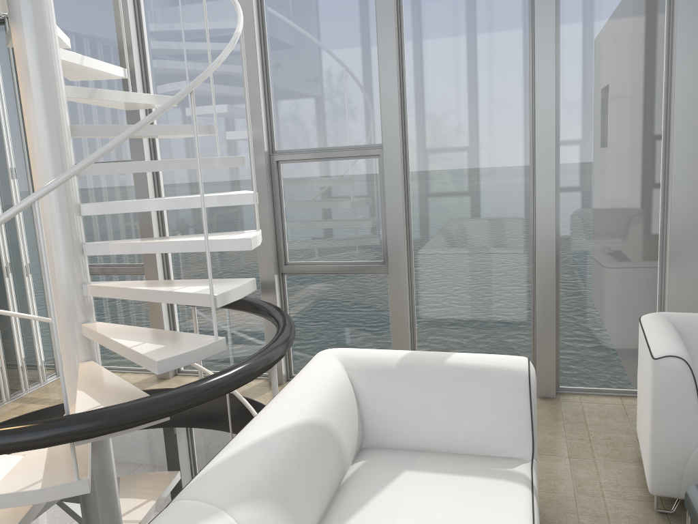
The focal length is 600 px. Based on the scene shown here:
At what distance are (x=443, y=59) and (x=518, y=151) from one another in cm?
73

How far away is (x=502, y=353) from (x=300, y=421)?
2.23 m

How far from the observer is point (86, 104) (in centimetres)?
444

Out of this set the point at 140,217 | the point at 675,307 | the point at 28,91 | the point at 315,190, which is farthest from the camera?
the point at 140,217

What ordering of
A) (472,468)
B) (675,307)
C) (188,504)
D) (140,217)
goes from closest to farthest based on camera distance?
(188,504) → (472,468) → (675,307) → (140,217)

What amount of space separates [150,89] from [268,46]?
0.95 metres

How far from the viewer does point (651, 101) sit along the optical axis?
3444 mm

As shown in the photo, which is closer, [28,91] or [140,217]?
[28,91]

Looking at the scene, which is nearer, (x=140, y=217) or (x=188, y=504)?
(x=188, y=504)

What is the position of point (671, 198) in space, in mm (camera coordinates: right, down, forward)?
(1817, -355, 3402)

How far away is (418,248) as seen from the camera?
13.0 feet

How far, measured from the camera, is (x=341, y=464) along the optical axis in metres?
2.20

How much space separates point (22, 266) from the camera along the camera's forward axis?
442 centimetres

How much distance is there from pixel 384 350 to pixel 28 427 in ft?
4.57

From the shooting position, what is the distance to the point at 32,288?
4.49 m

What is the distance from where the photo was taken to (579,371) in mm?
3821

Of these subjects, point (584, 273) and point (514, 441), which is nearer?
point (514, 441)

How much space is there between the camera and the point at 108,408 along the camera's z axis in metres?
2.22

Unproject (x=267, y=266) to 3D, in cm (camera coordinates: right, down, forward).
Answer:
(-56, 3, 415)

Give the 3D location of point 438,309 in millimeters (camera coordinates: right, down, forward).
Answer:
(593, 313, 3999)

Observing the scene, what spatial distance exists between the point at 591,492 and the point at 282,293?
2330 millimetres

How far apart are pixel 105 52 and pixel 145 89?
1.38 feet

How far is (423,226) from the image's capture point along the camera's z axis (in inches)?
155
